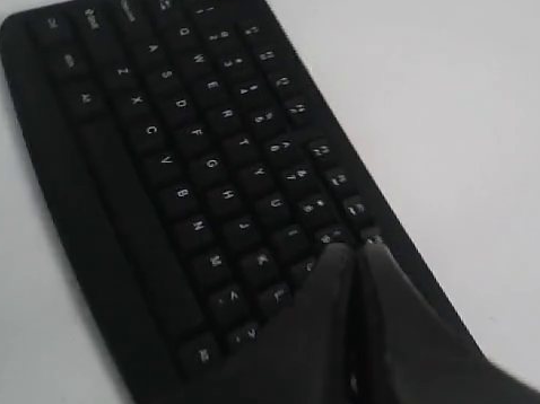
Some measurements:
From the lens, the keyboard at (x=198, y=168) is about 27 centimeters away.
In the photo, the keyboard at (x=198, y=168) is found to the left of the gripper.
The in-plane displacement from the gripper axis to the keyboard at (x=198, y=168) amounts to 7 centimeters left and 3 centimeters down.
